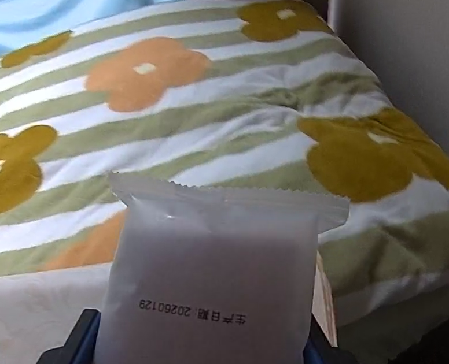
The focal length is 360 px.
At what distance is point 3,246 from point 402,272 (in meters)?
0.59

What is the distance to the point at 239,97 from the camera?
0.68 m

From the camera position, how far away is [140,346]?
0.09 metres

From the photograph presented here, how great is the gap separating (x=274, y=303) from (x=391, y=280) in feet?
1.19

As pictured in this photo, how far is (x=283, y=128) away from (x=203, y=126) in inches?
5.95

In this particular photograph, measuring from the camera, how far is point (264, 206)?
0.382 feet

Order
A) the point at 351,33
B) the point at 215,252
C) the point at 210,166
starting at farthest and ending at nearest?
1. the point at 351,33
2. the point at 210,166
3. the point at 215,252

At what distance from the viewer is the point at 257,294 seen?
0.10 m

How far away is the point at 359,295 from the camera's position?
1.294 feet

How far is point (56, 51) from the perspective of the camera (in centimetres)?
88.3

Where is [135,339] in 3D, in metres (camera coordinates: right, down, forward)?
(-0.025, 0.044, 0.090)

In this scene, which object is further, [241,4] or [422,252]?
[241,4]

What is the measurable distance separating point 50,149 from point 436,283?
2.299ft

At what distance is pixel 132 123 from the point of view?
0.67 m

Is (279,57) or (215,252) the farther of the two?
(279,57)

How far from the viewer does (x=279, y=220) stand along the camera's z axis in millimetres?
113

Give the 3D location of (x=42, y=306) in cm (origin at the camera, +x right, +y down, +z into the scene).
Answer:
(-14.8, 9.9, 24.9)
